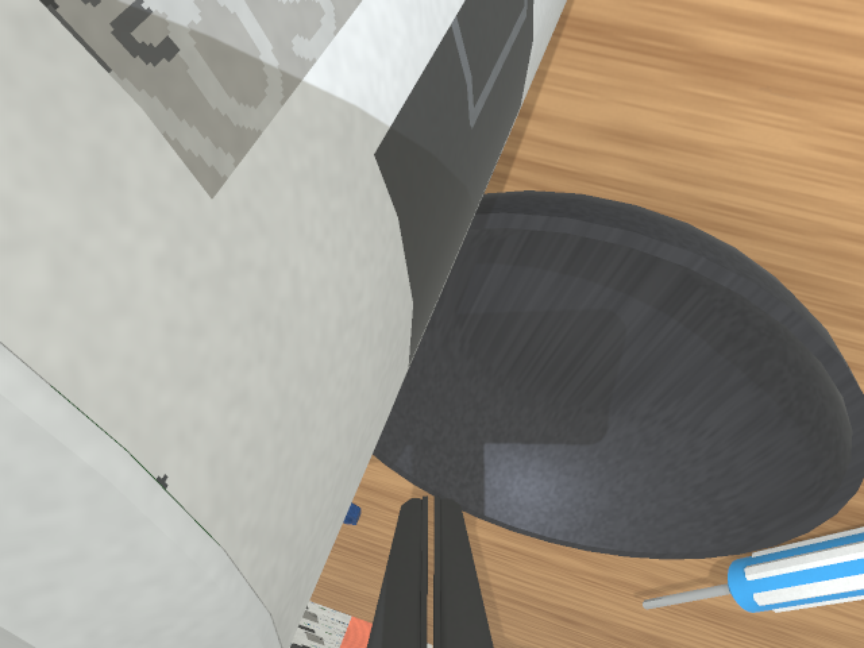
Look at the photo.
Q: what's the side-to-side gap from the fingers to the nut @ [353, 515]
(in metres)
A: About 0.030 metres left, I think.
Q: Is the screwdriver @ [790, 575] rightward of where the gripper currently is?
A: yes
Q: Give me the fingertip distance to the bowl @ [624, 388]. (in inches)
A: Estimated at 3.2 inches.
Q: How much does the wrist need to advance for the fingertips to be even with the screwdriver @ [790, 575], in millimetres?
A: 48 millimetres forward.
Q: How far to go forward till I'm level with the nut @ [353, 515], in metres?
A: The nut @ [353, 515]: 0.113 metres.
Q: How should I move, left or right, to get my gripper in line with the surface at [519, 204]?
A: Pretty sure it's right.
